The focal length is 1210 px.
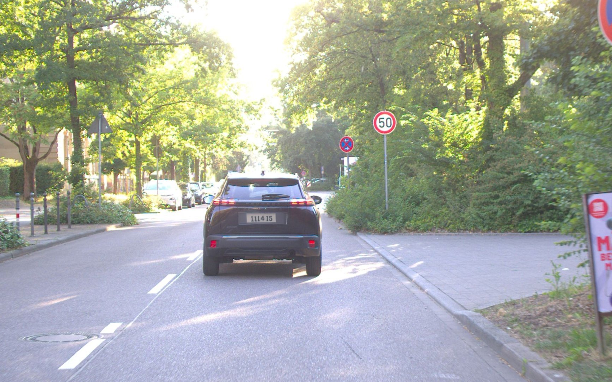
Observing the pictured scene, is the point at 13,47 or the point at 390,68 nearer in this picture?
the point at 13,47

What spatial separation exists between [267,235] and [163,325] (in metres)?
4.76

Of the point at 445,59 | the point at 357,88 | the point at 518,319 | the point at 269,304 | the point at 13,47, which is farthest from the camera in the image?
the point at 357,88

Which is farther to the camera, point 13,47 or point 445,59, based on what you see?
point 445,59

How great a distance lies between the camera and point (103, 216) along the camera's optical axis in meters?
38.0

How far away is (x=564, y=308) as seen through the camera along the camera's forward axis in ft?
39.5

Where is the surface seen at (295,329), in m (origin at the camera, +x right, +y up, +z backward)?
(-0.10, -1.38, -12.11)

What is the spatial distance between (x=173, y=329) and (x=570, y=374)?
4759 mm

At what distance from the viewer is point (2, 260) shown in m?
21.3

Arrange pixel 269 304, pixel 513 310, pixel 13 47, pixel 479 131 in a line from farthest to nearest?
pixel 13 47
pixel 479 131
pixel 269 304
pixel 513 310

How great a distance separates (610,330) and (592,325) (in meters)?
0.33

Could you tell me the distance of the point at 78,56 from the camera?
39884 mm

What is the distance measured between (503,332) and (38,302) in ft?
20.9

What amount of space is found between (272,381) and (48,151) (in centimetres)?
6853

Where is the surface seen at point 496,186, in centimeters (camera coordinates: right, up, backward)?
(443, 12, -2812)

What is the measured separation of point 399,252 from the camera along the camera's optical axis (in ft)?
73.7

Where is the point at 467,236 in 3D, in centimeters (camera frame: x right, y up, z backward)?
(349, -98, -2619)

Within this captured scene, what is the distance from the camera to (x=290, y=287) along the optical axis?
53.8 feet

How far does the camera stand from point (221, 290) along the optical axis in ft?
52.4

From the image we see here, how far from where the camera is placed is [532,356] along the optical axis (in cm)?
967

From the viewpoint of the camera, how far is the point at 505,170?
28.0 metres

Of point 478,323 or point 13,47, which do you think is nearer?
point 478,323

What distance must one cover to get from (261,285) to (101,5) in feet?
70.5
